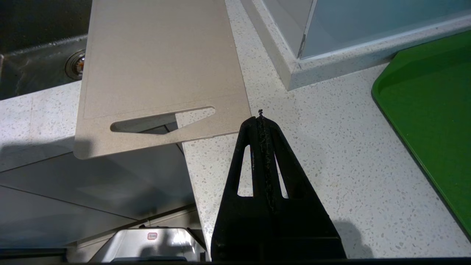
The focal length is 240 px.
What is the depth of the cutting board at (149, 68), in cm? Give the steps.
Actual span ≈ 24.6 cm
Opposite edges: (82, 80), (236, 54)
Span in pixels = √((236 − 82)² + (80 − 54)²) = 156 px
Depth = focal length × actual span / span in pixels = 240 × 24.6 / 156 = 37.8 cm
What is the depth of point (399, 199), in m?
0.280
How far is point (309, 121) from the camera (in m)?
0.326
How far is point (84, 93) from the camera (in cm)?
35.9
